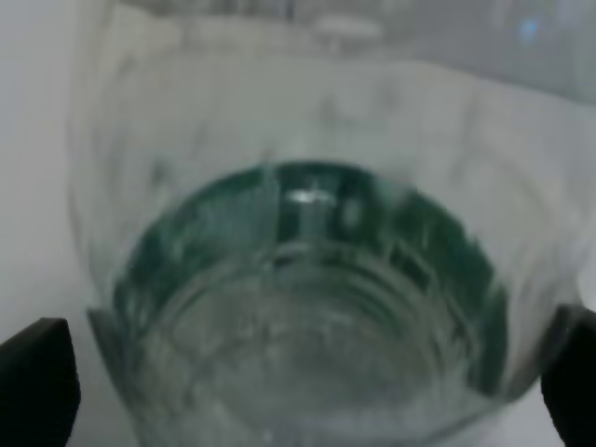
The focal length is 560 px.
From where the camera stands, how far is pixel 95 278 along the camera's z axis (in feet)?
0.581

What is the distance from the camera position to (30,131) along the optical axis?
21.4 centimetres

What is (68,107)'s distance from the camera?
0.752ft

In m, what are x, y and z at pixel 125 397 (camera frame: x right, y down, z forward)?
(-0.047, 0.046, 0.155)

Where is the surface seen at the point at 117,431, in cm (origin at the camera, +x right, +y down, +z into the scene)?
(-4.7, 5.4, 14.9)

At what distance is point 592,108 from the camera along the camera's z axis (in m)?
0.266

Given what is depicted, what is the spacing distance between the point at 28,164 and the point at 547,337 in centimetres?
18.7

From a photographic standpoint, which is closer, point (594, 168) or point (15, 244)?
point (15, 244)

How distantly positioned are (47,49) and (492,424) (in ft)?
0.754

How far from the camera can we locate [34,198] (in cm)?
19.3

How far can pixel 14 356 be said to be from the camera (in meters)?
0.098

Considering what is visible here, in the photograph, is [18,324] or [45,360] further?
[18,324]

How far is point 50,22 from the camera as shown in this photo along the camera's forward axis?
26.4 centimetres

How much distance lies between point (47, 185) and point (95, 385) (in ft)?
0.258

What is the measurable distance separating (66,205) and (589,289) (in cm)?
18.4

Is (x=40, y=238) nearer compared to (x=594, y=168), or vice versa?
(x=40, y=238)

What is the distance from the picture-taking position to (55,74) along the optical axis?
240mm
